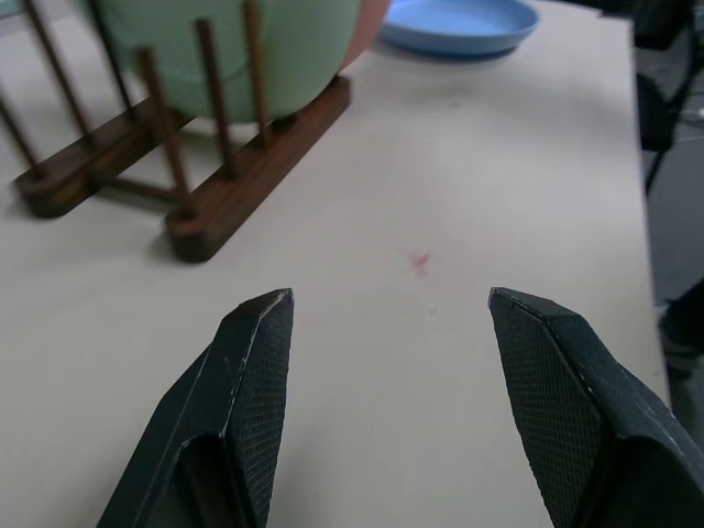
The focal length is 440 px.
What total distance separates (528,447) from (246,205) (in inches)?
7.53

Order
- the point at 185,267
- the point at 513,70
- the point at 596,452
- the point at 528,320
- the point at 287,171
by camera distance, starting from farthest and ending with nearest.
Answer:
the point at 513,70, the point at 287,171, the point at 185,267, the point at 528,320, the point at 596,452

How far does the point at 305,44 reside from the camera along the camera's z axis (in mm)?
225

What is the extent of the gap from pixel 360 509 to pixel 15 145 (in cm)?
23.7

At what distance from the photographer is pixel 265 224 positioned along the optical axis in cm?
23.8

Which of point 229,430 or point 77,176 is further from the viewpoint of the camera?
point 77,176

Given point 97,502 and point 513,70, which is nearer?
point 97,502

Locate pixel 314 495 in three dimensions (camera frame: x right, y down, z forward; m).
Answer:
(-0.012, 0.070, 0.134)

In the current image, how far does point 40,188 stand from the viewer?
22.6cm

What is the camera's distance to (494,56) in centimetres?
44.6

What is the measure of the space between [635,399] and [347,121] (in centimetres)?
30.1

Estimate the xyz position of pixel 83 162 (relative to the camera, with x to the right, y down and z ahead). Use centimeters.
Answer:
(-15.3, -6.0, 24.4)

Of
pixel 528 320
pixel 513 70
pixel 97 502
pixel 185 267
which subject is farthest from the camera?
pixel 513 70

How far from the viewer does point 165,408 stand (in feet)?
0.21

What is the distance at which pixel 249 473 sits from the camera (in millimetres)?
66

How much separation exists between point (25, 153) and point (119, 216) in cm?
5.3

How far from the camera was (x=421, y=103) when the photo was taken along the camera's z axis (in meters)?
0.36

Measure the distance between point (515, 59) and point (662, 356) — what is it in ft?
1.18

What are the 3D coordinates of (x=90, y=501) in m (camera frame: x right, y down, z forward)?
(-0.081, 0.072, 0.133)

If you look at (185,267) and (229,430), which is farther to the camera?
(185,267)

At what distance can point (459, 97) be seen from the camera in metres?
0.37

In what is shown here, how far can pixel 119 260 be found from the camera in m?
0.21

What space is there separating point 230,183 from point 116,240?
6.6cm
